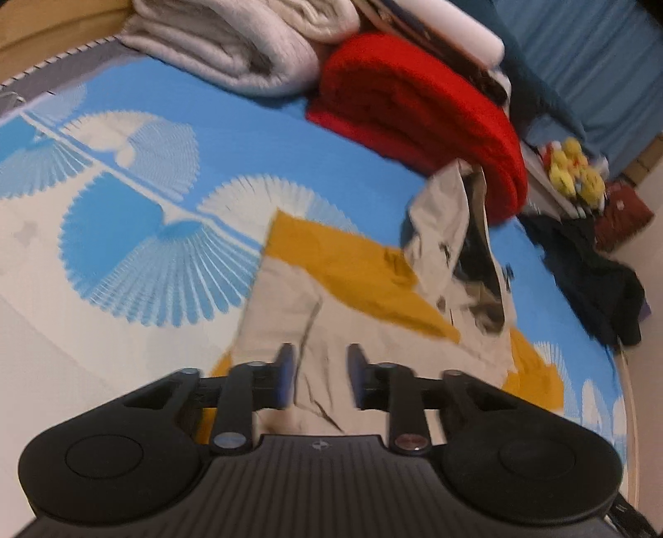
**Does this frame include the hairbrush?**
no

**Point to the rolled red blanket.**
(x=419, y=108)

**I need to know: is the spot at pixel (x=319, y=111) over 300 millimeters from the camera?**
yes

